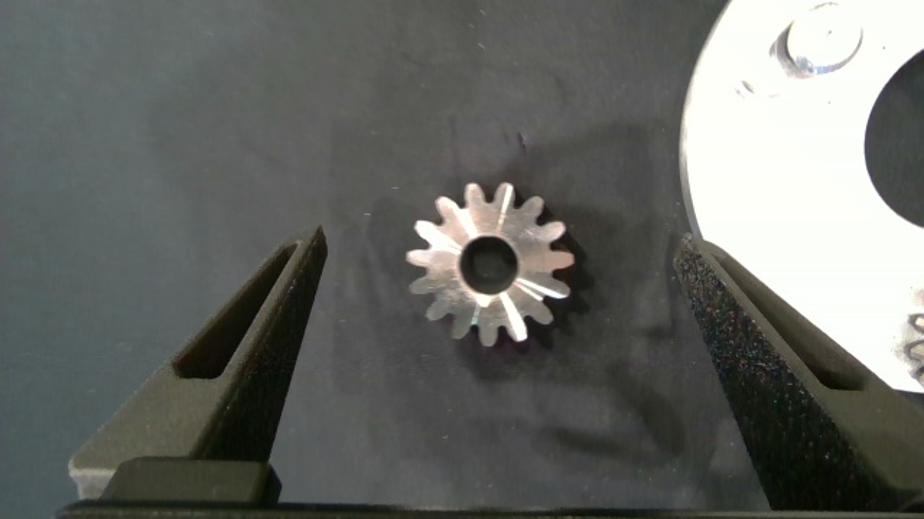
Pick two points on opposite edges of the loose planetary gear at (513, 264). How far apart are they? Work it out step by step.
Real span ≈ 4.4 cm
Endpoints: (415, 264), (571, 264)
Span in the image = 571 - 415 = 156 px
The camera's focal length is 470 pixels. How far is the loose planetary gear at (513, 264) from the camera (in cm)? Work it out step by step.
Distance from the camera = focal length * real span / span in the image = 470 * 4.4 / 156 = 13.3 cm
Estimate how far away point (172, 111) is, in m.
0.15
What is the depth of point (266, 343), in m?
0.09
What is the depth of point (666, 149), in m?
0.13
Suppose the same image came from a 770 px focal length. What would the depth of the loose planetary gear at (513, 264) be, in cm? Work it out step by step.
Distance from the camera = focal length * real span / span in the image = 770 * 4.4 / 156 = 21.7 cm
